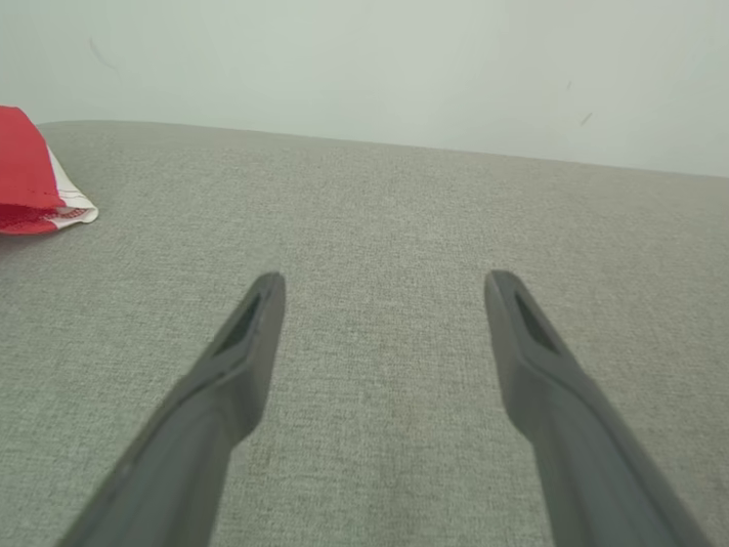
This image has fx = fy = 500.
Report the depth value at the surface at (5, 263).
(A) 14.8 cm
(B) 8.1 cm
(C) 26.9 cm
C
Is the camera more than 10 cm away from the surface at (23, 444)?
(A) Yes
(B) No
A
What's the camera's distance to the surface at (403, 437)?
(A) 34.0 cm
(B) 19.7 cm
B
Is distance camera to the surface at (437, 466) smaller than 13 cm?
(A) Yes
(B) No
B
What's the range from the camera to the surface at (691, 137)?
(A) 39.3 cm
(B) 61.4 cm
B
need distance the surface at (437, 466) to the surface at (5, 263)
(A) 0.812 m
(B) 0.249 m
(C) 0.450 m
B
